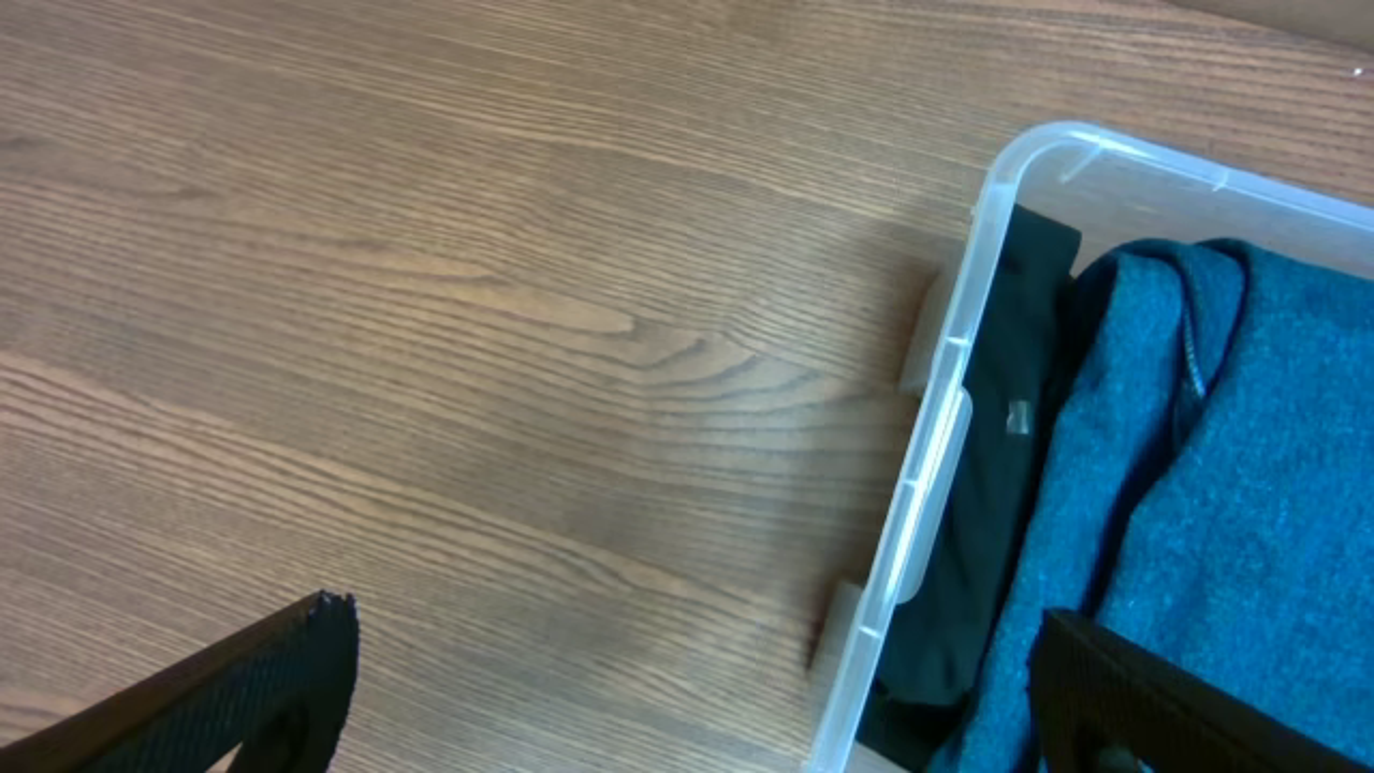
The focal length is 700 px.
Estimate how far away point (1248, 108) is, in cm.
38.2
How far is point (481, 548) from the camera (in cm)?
37.1
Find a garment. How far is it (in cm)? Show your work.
Location: (941, 621)
Opposite edges: (954, 484), (1030, 507)
Size in pixels = √((1030 - 954)² + (507 - 484)²) = 79 px
True size ≈ 2.8 cm
Depth = focal length × true size / size in pixels = 700 × 2.8 / 79 = 24.8 cm
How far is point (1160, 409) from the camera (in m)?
0.236
